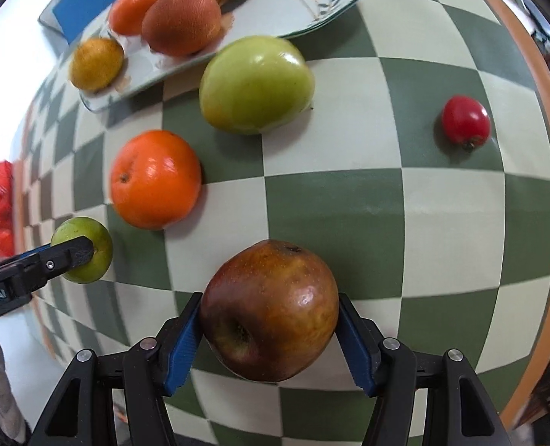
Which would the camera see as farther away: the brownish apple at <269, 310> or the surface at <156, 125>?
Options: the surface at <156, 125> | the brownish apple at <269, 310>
the surface at <156, 125>
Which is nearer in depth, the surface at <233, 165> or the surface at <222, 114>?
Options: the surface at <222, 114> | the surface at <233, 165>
the surface at <222, 114>
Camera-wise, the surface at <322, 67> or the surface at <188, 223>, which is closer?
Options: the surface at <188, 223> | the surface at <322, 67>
the surface at <322, 67>
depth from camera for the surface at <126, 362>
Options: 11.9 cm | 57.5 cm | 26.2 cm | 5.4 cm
5.4 cm
